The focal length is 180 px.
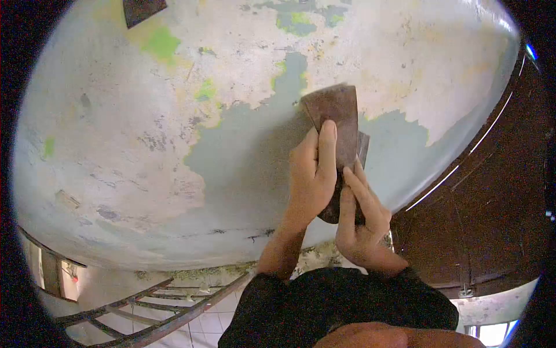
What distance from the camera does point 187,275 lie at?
4.350 feet

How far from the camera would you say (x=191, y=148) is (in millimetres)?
233

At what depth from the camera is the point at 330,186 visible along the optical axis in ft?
0.724

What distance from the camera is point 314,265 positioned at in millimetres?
1341

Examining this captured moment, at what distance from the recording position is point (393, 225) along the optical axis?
1.431 metres

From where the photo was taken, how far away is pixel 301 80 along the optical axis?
189 millimetres

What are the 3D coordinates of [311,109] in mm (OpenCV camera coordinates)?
(34, -81, 213)

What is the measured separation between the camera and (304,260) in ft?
4.473

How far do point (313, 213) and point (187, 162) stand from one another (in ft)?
0.678

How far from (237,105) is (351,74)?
0.490 feet

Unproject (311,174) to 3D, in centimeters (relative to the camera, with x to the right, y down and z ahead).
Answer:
(3.2, 0.0, 21.9)

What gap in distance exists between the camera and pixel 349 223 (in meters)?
0.218

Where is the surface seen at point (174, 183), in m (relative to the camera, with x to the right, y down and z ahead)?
(-0.203, 0.016, 0.282)

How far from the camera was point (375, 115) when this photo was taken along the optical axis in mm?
267
